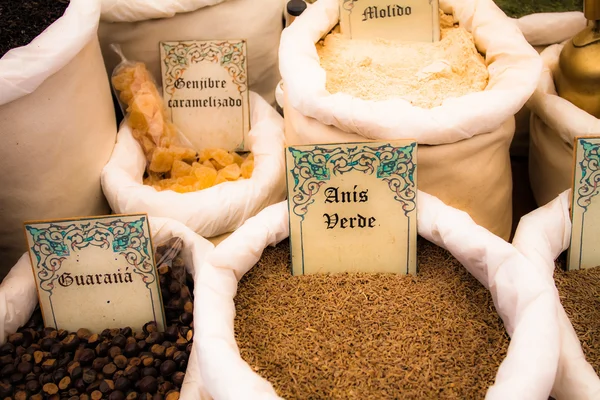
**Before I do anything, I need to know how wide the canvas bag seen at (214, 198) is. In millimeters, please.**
I'd estimate 192 millimeters.

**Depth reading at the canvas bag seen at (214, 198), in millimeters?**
Estimated at 1016 millimeters.

